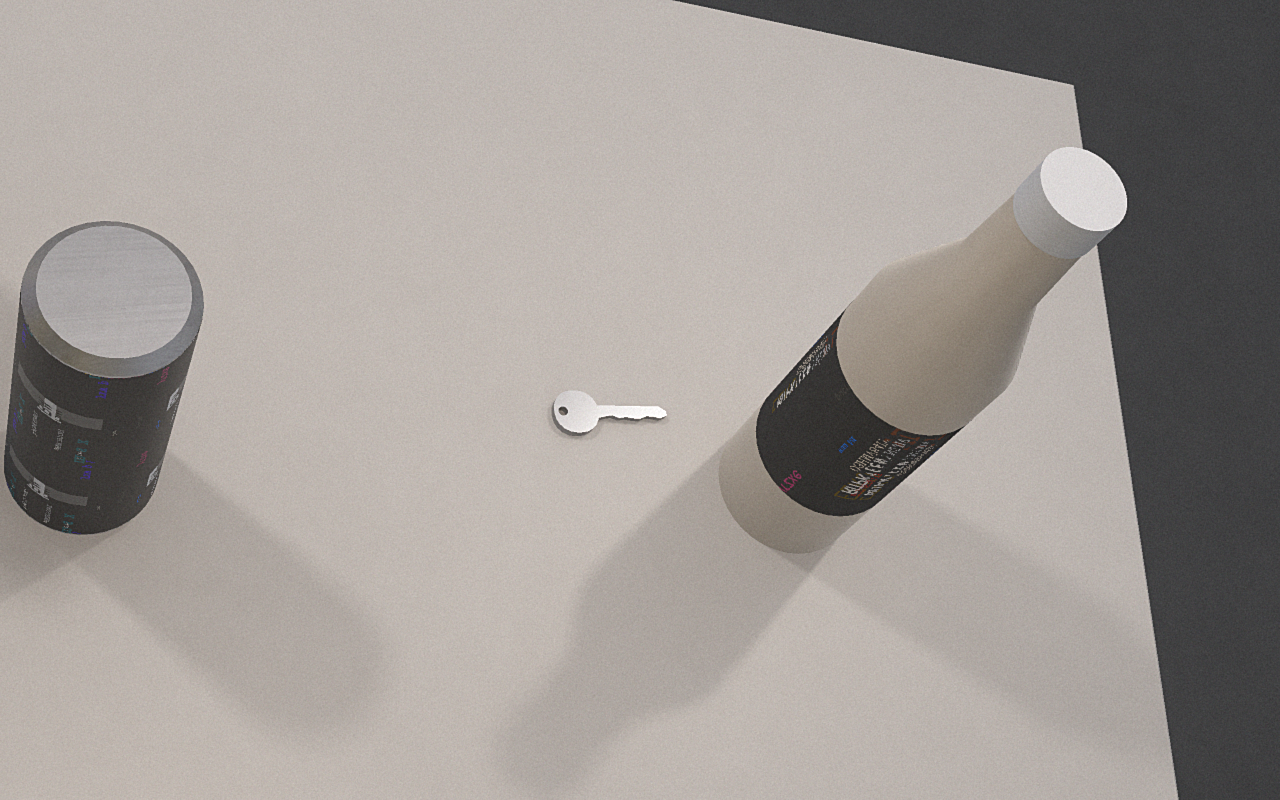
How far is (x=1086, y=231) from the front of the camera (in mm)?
563

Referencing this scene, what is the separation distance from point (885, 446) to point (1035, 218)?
0.403ft

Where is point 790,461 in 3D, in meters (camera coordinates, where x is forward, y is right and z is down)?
(0.700, 0.057, 0.023)

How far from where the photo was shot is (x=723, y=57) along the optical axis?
2.799 ft

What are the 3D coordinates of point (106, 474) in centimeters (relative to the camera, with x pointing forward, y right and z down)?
(60.9, -17.5, 2.4)

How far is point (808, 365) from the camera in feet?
2.235

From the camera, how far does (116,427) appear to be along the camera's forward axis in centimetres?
57.8

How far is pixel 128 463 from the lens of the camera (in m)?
0.608

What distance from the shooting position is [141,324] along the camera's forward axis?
1.813 ft

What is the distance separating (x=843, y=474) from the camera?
0.686m

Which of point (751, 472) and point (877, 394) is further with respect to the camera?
point (751, 472)

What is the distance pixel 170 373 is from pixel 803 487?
251 mm

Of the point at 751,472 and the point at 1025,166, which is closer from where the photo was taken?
the point at 751,472

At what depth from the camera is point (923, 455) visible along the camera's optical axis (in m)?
0.674

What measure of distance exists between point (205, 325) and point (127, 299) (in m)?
0.154

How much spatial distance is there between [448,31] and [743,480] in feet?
0.787

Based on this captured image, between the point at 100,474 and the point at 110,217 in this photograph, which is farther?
the point at 110,217
